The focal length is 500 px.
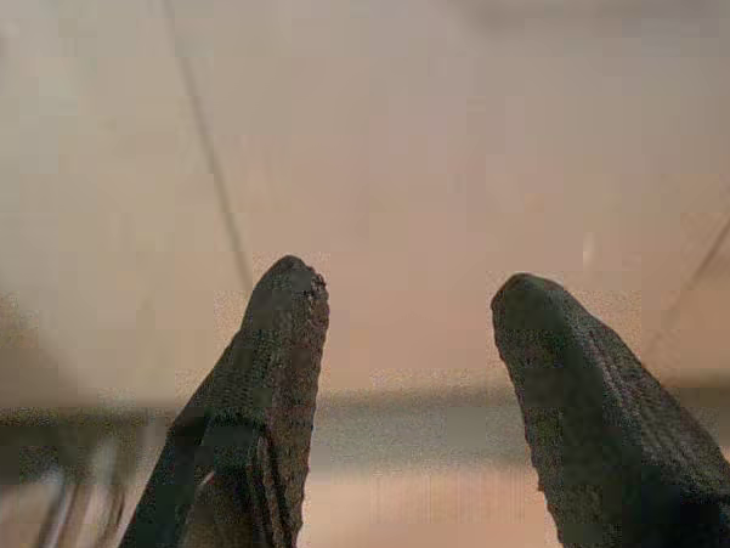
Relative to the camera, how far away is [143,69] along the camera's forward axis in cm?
41.0

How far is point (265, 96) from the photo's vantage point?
0.427 m

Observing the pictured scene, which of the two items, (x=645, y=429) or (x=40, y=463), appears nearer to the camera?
(x=645, y=429)

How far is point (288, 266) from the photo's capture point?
0.325ft

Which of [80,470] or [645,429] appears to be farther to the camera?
[80,470]

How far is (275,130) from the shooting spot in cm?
45.1

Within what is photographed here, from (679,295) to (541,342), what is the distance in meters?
0.681

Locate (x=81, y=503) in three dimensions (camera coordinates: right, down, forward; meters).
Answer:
(-0.469, 0.380, 0.820)

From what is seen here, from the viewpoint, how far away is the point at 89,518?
31.74 inches

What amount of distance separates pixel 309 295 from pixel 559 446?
48 millimetres

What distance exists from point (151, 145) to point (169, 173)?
32mm

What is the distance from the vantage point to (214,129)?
450 mm

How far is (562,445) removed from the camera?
0.240 ft

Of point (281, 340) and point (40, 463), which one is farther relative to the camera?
point (40, 463)

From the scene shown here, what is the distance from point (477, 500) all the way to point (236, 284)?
52.6 cm

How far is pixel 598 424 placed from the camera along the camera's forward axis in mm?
65

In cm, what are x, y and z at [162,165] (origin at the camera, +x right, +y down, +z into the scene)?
(-19.6, -10.4, 47.7)

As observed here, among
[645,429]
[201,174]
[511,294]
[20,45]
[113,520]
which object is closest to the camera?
[645,429]

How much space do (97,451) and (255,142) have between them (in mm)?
708

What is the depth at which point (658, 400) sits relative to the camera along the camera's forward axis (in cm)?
6.4

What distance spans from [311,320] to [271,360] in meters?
0.022

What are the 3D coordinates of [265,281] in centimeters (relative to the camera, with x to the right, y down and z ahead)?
(-1.9, 0.1, 9.3)

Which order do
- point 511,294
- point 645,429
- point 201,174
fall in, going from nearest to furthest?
1. point 645,429
2. point 511,294
3. point 201,174
